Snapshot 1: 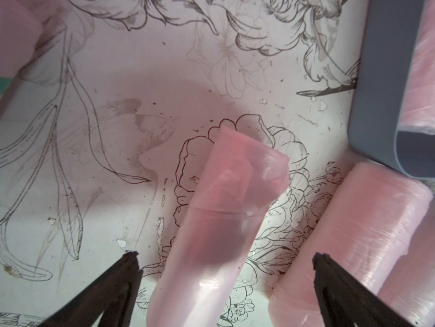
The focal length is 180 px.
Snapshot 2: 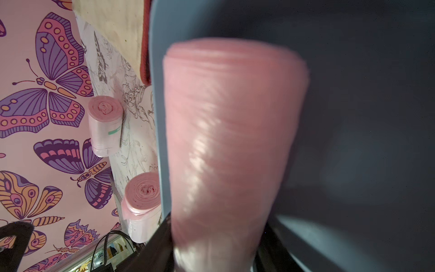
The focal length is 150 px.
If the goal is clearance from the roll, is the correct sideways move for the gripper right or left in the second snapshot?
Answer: right
